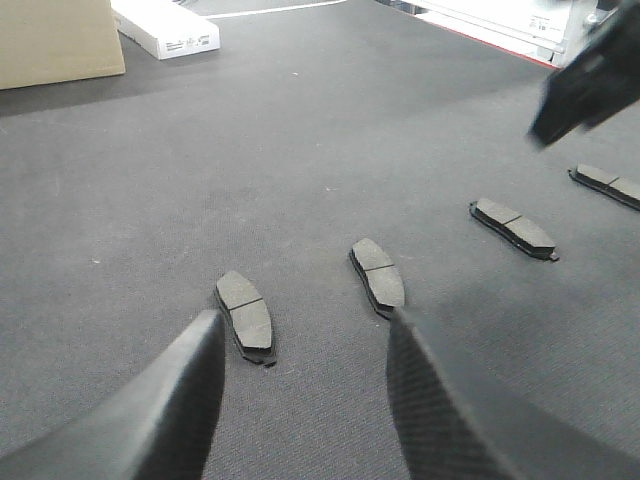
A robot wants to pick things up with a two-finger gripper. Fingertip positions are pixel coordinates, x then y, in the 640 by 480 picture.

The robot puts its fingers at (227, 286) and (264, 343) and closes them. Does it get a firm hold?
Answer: No

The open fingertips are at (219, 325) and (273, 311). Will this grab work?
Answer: Yes

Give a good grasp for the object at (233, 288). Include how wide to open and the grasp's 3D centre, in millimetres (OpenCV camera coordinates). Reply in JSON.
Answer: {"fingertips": [[214, 325], [275, 305]], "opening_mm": 58, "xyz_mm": [-56, 88, 448]}

